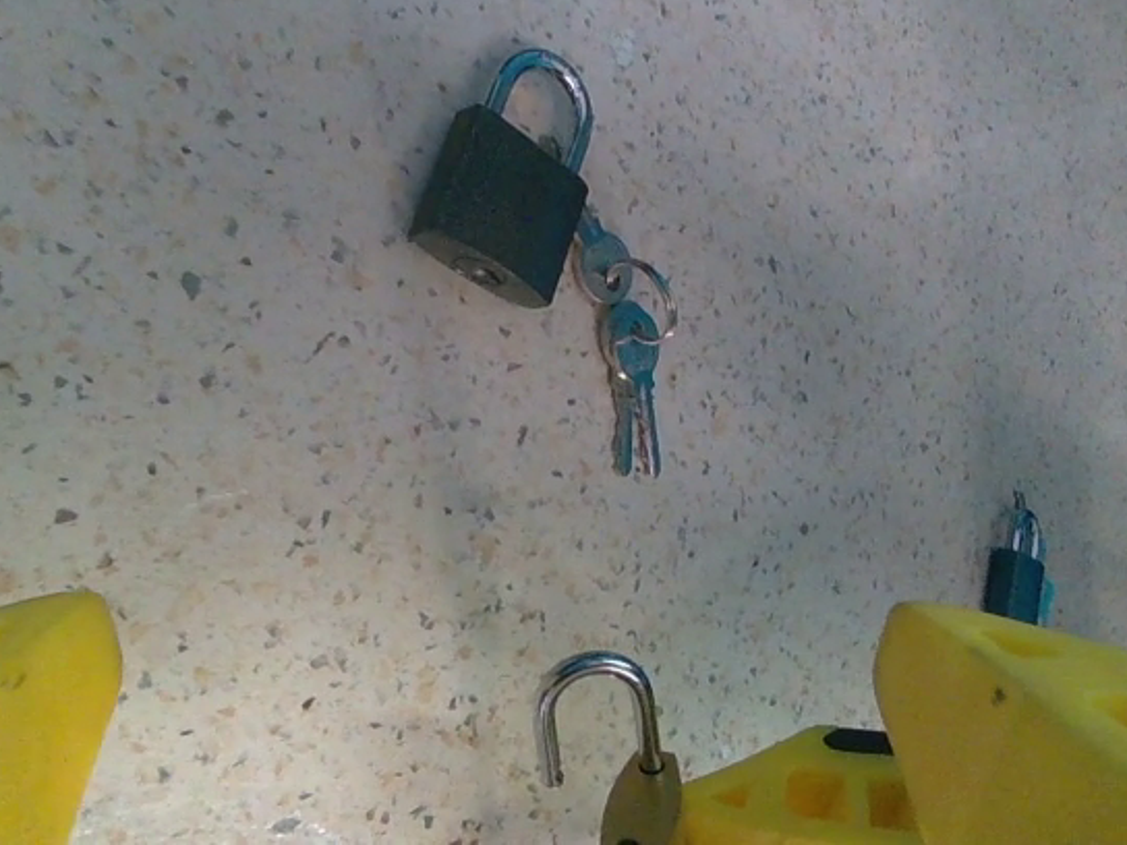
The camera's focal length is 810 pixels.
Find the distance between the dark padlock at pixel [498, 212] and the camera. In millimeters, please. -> That's 153 millimeters.
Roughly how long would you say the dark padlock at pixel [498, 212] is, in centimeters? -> Approximately 5.0 centimeters.
